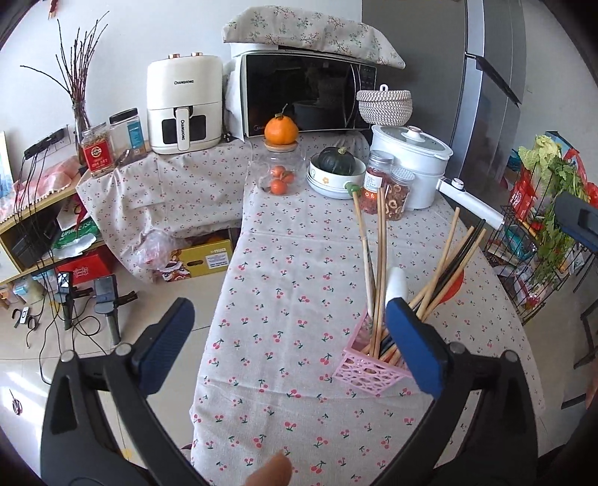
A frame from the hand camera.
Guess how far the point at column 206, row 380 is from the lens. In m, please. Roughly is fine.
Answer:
Maybe 0.24 metres.
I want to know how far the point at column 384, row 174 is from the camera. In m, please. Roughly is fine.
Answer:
0.47 metres, roughly.
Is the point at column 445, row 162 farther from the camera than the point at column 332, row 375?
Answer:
Yes.
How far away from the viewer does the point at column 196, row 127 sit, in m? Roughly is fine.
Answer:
Estimated at 0.55 metres.
